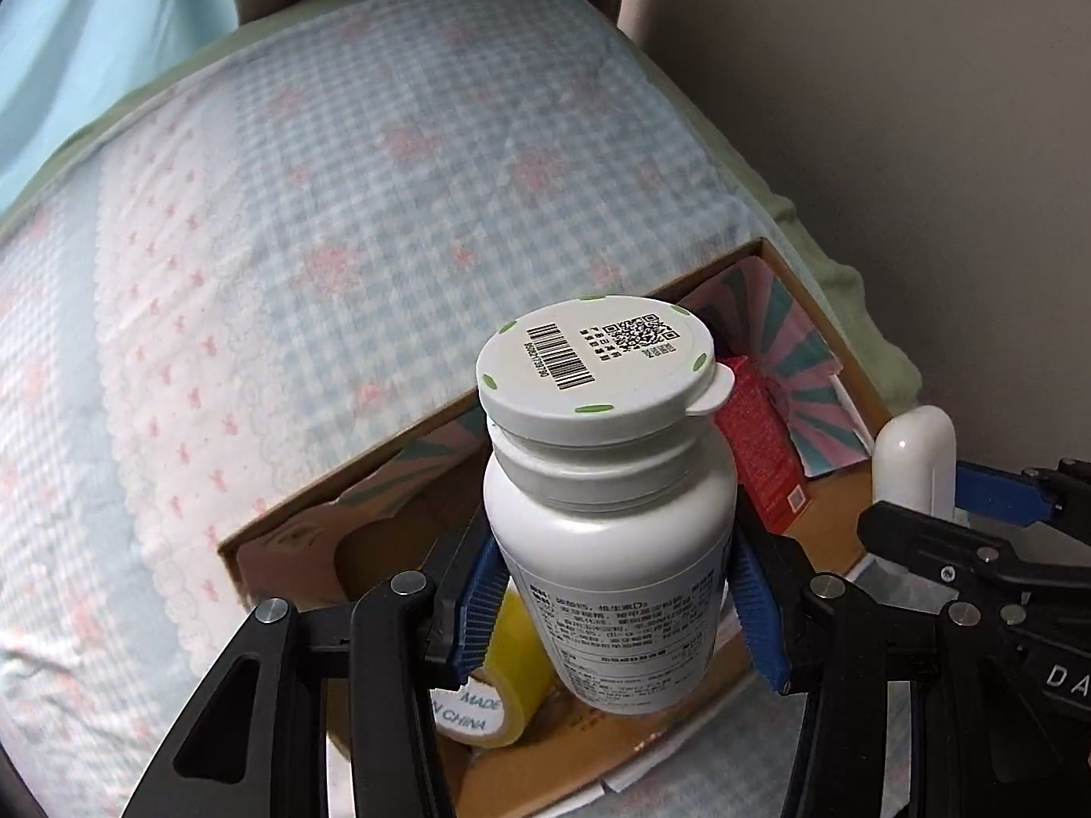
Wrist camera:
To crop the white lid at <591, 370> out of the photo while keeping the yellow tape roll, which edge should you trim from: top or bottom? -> Top.
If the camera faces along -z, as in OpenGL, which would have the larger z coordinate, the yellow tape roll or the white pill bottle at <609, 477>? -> The white pill bottle.
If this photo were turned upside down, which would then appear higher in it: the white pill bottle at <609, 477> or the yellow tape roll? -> The yellow tape roll.
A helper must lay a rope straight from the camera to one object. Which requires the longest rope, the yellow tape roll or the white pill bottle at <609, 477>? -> The yellow tape roll.
